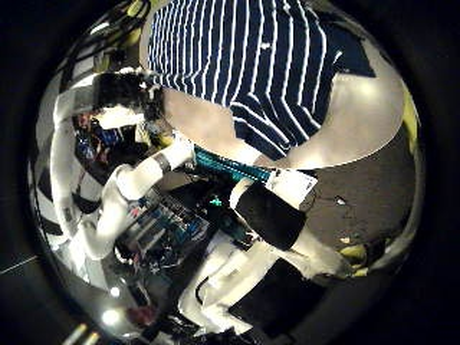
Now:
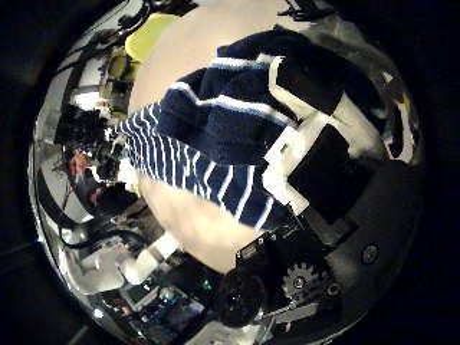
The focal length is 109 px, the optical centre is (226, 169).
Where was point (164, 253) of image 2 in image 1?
[172, 162]
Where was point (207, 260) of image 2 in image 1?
[221, 142]
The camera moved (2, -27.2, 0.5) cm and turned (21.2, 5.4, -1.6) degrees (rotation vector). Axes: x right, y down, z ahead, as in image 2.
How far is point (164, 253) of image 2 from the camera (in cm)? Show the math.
Same point in image 1: (172, 162)
Lens distortion: too large to triangulate
Depth: about 35.7 cm
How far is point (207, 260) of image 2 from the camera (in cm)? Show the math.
Same point in image 1: (221, 142)
Lens distortion: too large to triangulate
Depth: about 29.4 cm
